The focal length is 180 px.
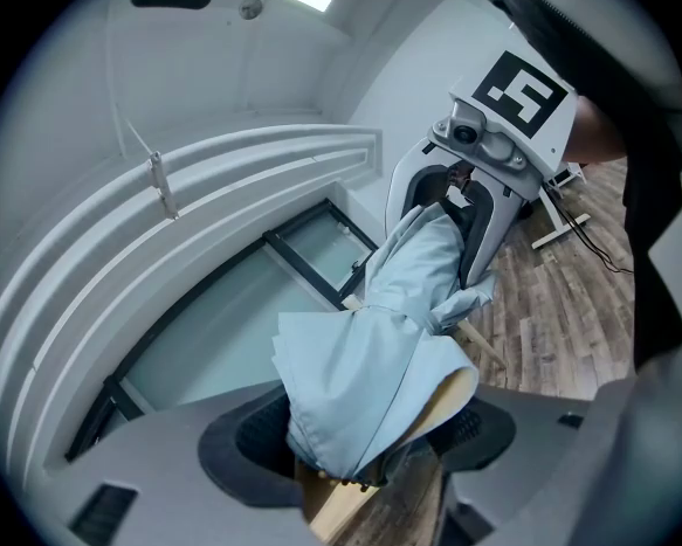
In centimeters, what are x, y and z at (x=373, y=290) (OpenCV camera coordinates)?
(2.5, 1.3, 13.4)

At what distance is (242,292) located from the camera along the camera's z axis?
4.544ft

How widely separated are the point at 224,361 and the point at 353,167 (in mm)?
2740

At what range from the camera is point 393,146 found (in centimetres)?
222.2

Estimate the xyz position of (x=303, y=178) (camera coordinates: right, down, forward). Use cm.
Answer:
(-41.0, -102.3, 178.9)

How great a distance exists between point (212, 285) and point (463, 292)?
5.396 feet

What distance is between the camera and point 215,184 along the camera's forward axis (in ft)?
3.140

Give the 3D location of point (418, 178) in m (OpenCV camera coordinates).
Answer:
(0.066, -0.085, 0.138)

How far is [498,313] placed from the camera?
1065 millimetres

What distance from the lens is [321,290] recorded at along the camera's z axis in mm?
1640

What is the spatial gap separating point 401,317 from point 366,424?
69 millimetres

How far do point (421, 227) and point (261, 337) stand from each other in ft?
4.794

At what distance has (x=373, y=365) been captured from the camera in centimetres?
8.4

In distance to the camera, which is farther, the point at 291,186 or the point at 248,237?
the point at 291,186

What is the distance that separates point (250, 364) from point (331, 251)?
1347mm

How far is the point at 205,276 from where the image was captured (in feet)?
4.036

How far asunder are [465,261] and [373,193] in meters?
2.409

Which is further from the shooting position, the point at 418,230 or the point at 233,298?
the point at 233,298

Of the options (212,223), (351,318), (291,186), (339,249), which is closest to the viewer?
(351,318)

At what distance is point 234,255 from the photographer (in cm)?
142.7

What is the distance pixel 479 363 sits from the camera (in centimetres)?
91.6

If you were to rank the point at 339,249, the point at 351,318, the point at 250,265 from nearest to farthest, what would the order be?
the point at 351,318, the point at 250,265, the point at 339,249

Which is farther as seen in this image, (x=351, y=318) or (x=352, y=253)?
(x=352, y=253)
